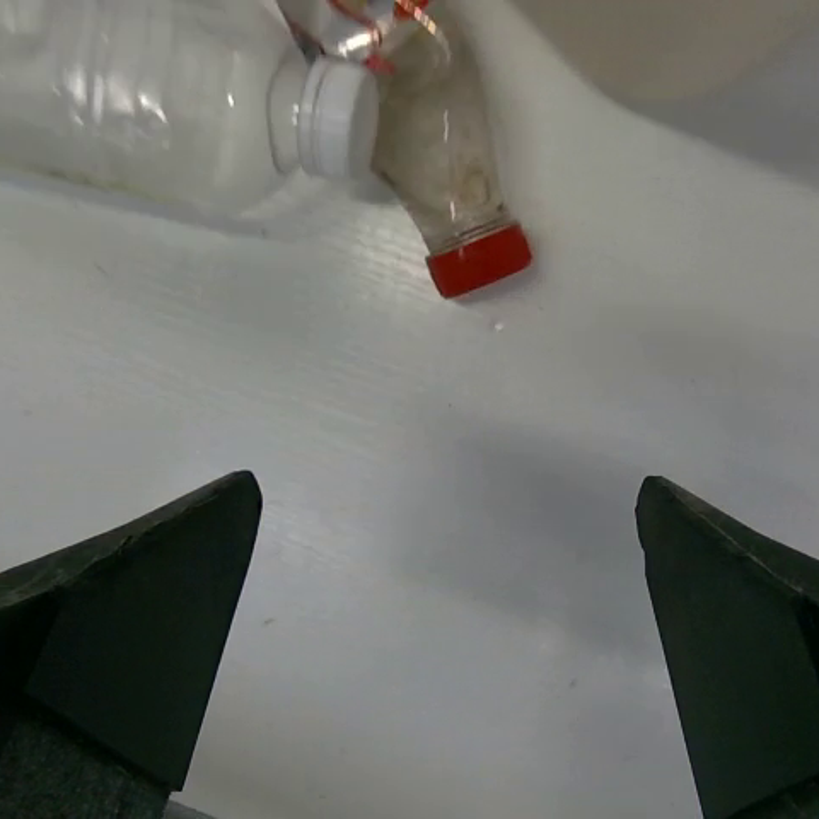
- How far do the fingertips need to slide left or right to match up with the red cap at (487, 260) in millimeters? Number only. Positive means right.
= 11
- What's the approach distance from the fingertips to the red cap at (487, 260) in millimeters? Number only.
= 119
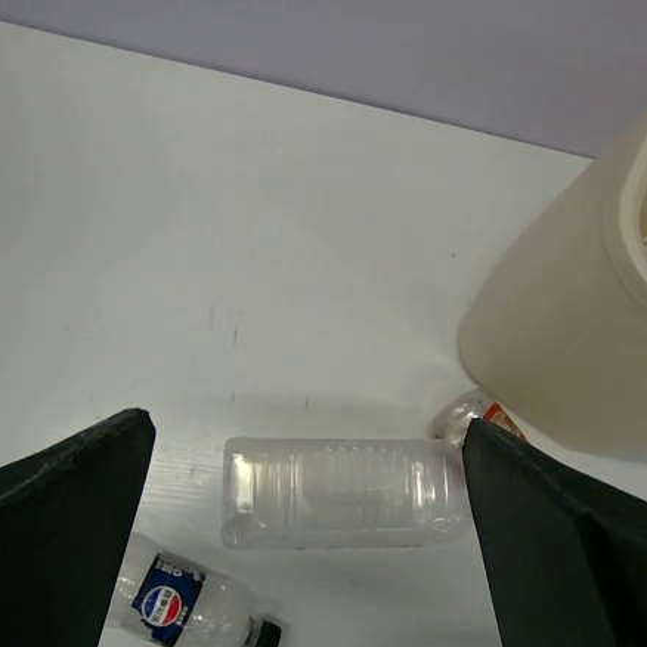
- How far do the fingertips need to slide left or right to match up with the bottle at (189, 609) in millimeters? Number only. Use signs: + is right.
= -93
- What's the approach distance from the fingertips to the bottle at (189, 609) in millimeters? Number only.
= 40
